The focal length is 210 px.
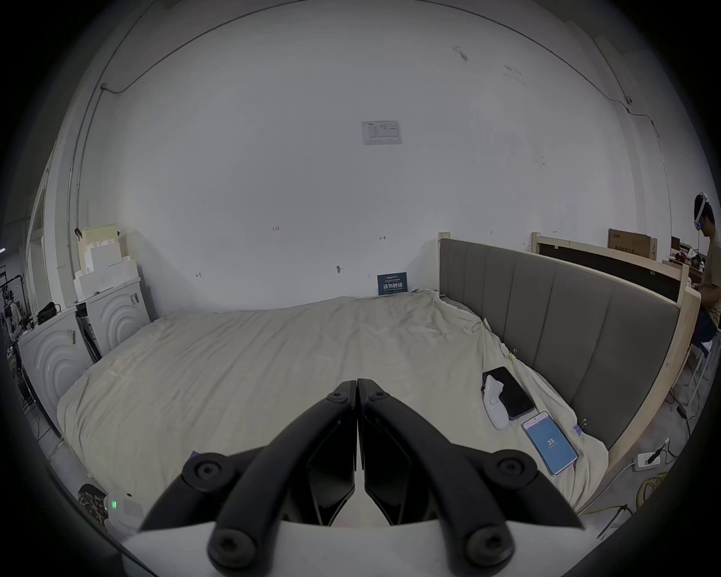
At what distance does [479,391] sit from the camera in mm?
423

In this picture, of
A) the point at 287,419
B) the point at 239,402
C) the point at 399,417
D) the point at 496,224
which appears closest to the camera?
the point at 399,417

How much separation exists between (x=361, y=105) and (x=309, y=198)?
2.185 ft

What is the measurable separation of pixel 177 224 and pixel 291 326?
45.39 inches

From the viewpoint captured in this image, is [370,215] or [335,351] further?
[370,215]

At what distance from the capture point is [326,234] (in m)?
1.172

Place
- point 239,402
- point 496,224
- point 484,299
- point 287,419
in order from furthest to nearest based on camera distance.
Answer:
1. point 496,224
2. point 484,299
3. point 239,402
4. point 287,419

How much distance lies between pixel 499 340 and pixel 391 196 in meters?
0.925

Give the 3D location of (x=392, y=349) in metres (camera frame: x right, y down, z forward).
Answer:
(0.104, 0.196, 0.665)

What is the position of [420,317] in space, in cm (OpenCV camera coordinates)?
(24.5, 11.9, 85.0)

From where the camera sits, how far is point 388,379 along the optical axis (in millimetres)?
535

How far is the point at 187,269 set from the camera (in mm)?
1167

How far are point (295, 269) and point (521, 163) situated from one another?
5.657 feet

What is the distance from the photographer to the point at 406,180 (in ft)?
3.623

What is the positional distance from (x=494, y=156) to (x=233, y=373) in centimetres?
180.3

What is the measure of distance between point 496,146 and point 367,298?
1.345m

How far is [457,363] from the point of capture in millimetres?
539

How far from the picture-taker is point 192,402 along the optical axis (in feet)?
1.433

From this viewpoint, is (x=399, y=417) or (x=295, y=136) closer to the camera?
(x=399, y=417)

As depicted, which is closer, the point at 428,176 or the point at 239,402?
the point at 239,402

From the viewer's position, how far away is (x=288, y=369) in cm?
61.4

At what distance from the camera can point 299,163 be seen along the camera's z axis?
3.441 ft

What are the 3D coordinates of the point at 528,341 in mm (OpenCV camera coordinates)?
(452, 142, 449)
